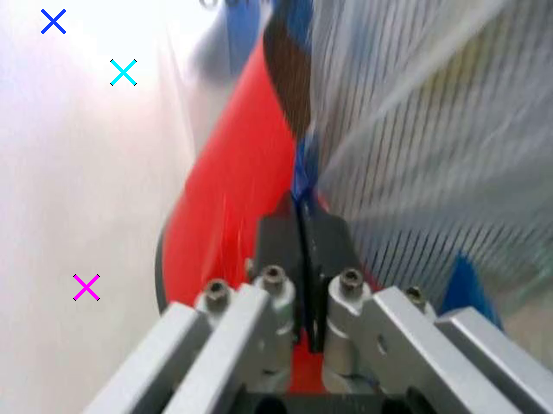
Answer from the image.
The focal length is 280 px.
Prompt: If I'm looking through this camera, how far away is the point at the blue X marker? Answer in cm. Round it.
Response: 28

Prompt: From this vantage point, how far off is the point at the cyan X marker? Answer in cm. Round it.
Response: 33

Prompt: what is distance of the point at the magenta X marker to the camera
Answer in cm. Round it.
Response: 36

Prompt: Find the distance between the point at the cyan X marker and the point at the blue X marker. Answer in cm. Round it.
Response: 7

